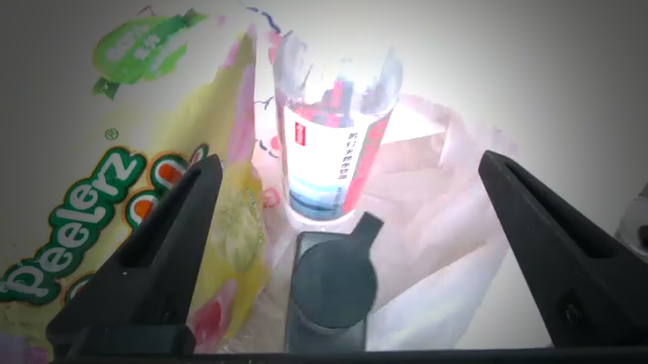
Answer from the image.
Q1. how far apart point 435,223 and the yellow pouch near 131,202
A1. 21.8 centimetres

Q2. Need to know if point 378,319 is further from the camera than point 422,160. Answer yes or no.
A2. no

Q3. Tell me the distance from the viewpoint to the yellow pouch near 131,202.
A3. 10.3 centimetres

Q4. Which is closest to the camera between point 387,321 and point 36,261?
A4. point 36,261

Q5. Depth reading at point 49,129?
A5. 9.9 centimetres

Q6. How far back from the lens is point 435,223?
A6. 25.8 centimetres

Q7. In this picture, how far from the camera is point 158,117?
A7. 10.9 centimetres

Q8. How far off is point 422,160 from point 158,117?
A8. 22.4 centimetres

